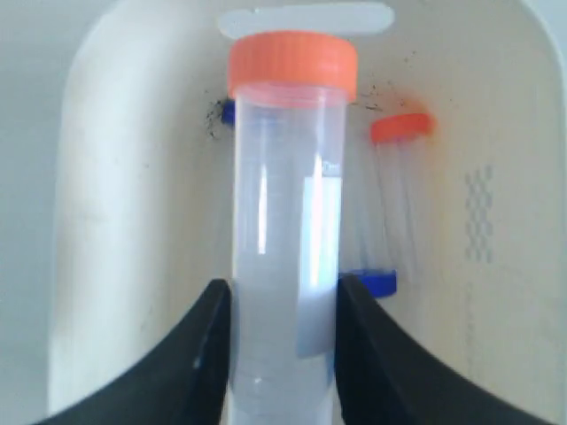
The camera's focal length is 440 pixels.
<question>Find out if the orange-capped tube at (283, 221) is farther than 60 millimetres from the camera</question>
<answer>yes</answer>
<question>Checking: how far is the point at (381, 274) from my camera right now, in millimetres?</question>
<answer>275</answer>
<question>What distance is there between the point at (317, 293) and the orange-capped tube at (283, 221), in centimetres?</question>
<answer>1.8</answer>
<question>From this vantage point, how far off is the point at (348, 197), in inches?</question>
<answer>11.5</answer>
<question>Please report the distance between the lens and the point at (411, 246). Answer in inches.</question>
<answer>11.3</answer>
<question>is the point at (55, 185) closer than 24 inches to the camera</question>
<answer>yes</answer>
